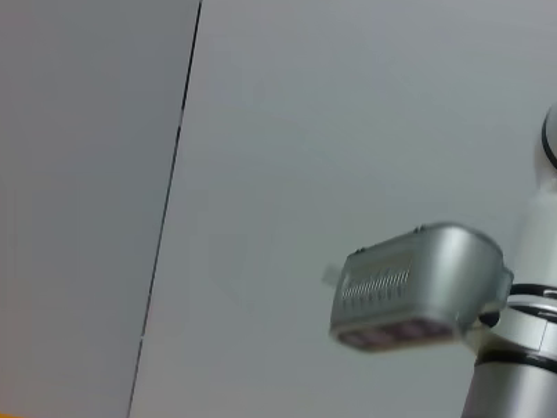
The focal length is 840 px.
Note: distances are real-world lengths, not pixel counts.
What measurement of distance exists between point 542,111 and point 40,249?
1.554 feet

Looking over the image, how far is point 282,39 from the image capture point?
87.5 centimetres

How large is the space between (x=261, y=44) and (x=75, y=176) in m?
0.263

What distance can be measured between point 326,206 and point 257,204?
0.235 feet

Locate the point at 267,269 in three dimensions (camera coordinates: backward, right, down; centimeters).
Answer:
(-84.8, -1.1, 6.1)

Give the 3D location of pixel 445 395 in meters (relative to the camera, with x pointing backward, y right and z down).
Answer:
(-0.790, 0.159, 0.177)

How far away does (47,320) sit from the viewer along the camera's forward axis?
70.7cm

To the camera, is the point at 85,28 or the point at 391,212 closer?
the point at 85,28

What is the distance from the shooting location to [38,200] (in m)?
0.675

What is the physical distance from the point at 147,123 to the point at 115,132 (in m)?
0.057

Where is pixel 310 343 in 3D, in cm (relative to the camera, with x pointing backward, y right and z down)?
(-82.7, 3.1, 13.4)

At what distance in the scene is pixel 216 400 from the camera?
0.843 metres

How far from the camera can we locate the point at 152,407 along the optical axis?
0.858 metres

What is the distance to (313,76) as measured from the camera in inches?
33.95

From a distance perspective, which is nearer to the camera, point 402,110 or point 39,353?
point 39,353

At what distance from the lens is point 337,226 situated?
2.743ft

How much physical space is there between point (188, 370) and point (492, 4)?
46.9cm

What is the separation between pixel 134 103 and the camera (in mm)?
800

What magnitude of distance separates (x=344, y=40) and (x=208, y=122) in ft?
0.533

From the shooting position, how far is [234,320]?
0.849m
